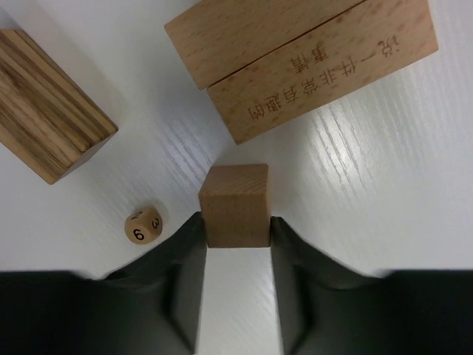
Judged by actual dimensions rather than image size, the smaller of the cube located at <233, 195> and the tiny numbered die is the tiny numbered die.
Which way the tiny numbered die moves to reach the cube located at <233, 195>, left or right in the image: right.
